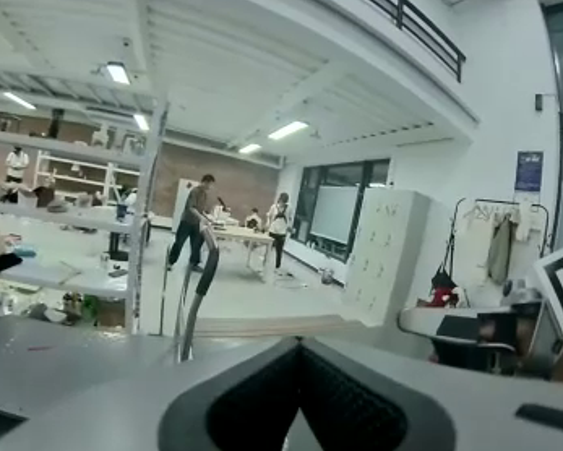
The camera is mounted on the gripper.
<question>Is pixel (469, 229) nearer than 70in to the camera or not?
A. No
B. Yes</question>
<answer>A</answer>
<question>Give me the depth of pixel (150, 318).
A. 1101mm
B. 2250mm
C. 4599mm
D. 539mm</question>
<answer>B</answer>
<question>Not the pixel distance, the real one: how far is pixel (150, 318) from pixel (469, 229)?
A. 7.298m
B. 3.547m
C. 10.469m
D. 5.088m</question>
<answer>B</answer>
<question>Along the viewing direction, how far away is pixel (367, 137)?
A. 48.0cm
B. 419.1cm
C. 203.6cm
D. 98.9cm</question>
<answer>B</answer>
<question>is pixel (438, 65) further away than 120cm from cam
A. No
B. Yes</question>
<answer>B</answer>
